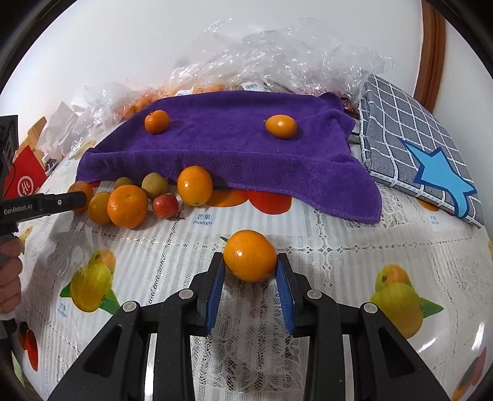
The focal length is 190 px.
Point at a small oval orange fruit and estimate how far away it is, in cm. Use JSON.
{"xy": [250, 260], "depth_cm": 10.0}
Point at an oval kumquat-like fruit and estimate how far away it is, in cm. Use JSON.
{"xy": [281, 126], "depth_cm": 21.3}
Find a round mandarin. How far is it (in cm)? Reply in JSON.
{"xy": [157, 121], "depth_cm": 24.9}
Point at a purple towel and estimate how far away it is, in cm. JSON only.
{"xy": [228, 145], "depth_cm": 22.4}
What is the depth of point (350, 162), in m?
0.140
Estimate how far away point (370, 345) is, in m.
0.041
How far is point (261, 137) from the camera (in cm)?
23.2
